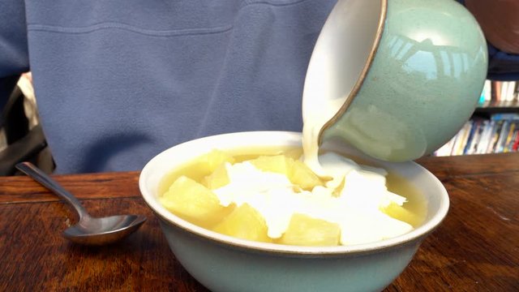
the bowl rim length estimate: 150 mm
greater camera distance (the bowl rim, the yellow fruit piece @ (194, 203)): The yellow fruit piece
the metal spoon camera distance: 400 mm
